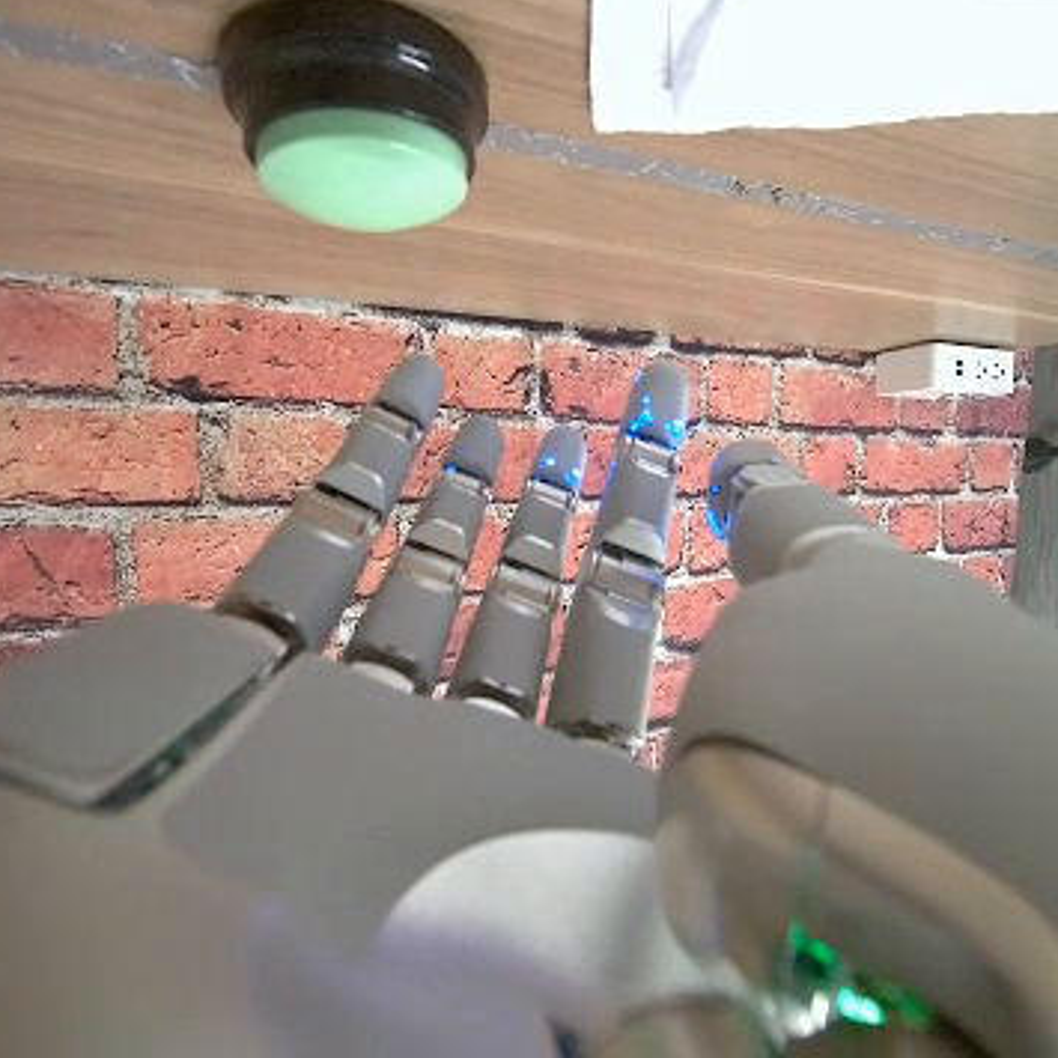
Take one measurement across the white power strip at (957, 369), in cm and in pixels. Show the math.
True size ≈ 14.5 cm
Edge pixels: (877, 369), (1011, 369)
Size in pixels = 1011 - 877 = 134 px
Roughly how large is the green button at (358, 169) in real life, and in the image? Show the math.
True size ≈ 6.7 cm
Edge pixels: (257, 169), (466, 169)
Size in pixels = 466 - 257 = 209 px
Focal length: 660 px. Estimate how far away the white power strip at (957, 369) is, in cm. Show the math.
Distance from the camera = focal length · true size / size in pixels = 660 · 14.5 / 134 = 71.4 cm
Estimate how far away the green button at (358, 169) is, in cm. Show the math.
Distance from the camera = focal length · true size / size in pixels = 660 · 6.7 / 209 = 21.2 cm
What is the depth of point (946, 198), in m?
0.334
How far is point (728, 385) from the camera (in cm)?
66.0
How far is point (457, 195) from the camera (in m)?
0.236
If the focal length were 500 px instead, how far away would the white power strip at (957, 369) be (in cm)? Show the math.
Distance from the camera = focal length · true size / size in pixels = 500 · 14.5 / 134 = 54.1 cm
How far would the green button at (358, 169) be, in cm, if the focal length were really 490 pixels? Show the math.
Distance from the camera = focal length · true size / size in pixels = 490 · 6.7 / 209 = 15.7 cm
